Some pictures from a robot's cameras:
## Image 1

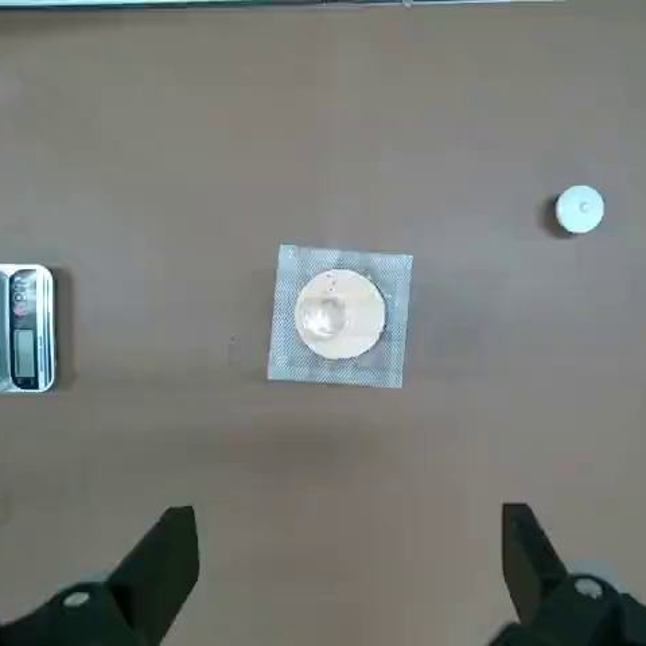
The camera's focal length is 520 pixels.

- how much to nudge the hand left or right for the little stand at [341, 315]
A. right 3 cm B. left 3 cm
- B
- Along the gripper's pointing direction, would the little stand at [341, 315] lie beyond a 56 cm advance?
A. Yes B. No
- B
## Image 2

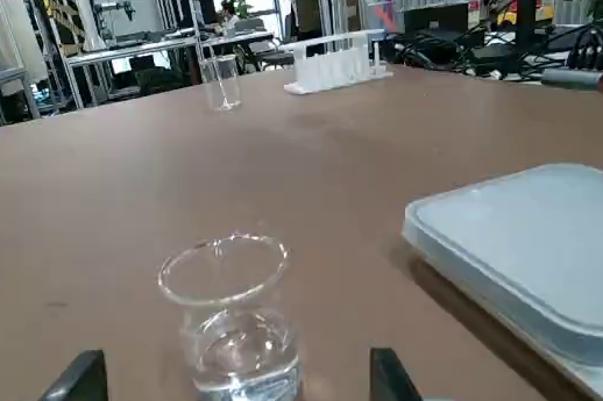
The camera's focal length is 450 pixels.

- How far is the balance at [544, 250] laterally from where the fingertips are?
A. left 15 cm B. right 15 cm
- B
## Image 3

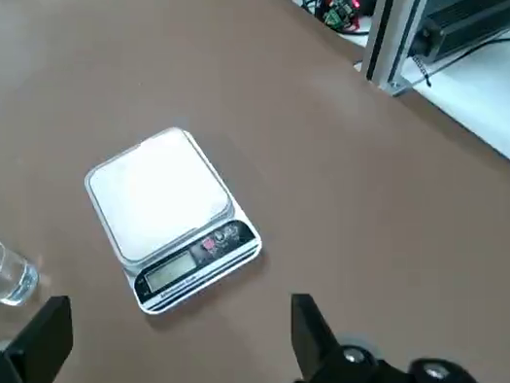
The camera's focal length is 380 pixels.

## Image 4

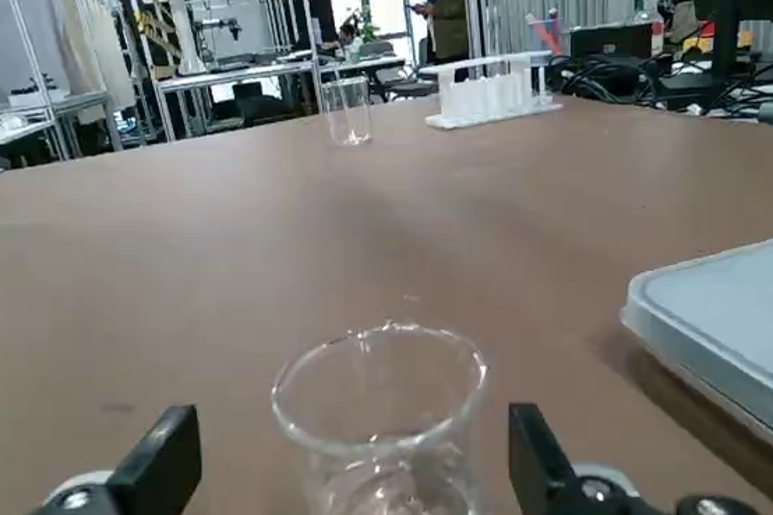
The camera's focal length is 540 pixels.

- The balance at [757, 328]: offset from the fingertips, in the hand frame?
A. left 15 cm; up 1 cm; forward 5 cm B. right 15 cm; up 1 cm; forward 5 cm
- B
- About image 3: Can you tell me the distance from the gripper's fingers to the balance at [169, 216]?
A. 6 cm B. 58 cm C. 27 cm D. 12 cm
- C
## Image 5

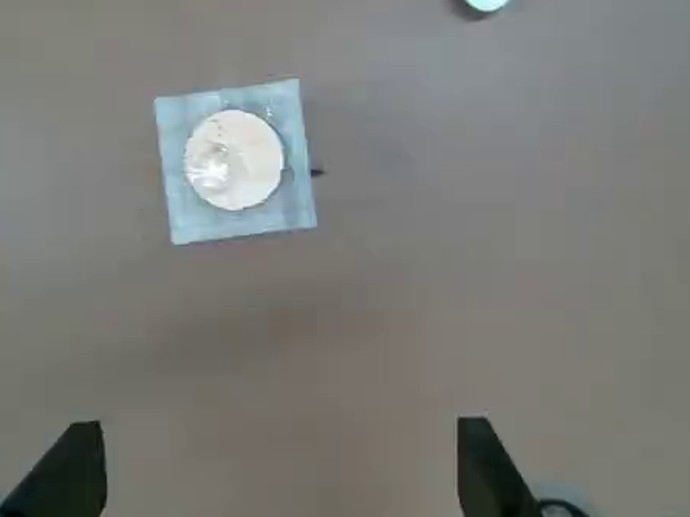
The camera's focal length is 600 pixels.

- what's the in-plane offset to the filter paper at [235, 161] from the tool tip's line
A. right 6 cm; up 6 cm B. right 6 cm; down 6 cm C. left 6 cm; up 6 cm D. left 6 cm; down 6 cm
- C
